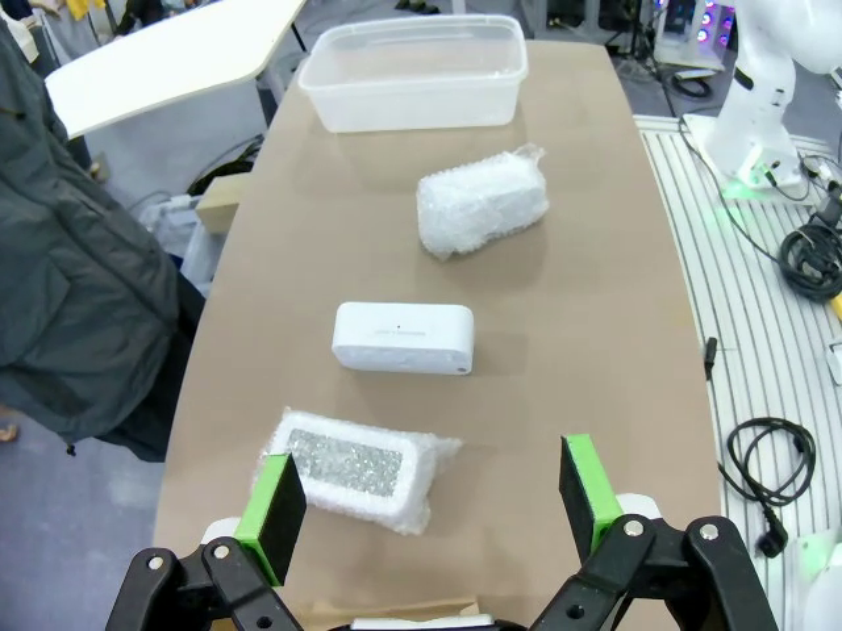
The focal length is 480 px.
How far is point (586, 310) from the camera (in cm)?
51.2
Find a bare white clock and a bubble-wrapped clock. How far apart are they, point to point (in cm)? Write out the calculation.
Bare white clock: pixel (404, 337), depth ≈ 44.1 cm
Bubble-wrapped clock: pixel (358, 466), depth ≈ 40.2 cm
Offset across the image ≈ 11.8 cm
Depth offset = 44.1 − 40.2 = 3.9 cm
Straight-line distance = √(offset across the image² + depth offset²) = √(11.8² + 3.9²) = 12.4 cm
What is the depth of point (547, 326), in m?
0.508
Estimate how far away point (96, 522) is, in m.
1.312
